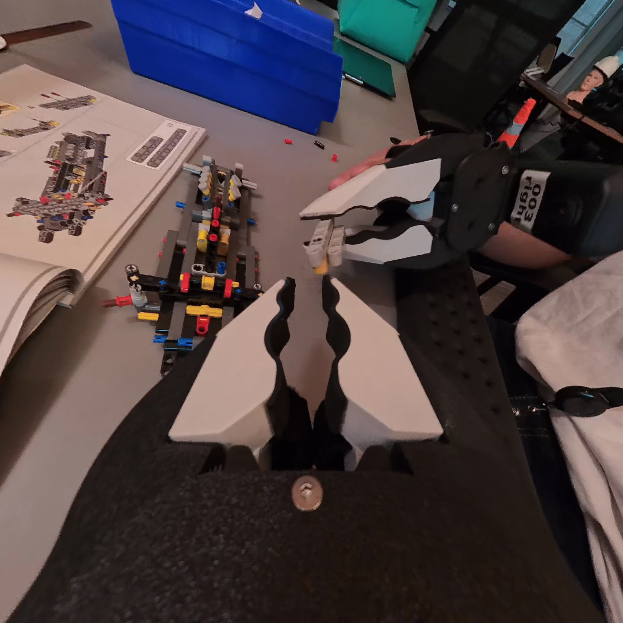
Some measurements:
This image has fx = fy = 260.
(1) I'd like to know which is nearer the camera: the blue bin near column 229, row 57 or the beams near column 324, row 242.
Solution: The beams
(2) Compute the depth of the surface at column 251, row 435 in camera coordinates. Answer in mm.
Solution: ~66 mm
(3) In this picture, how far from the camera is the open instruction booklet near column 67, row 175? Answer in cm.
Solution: ~22.4 cm
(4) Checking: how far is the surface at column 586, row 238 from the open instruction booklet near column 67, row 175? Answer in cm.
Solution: ~37.3 cm
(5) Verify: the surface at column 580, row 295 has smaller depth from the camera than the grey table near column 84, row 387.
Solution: Nope
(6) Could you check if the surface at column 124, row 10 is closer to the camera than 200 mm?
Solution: Nope
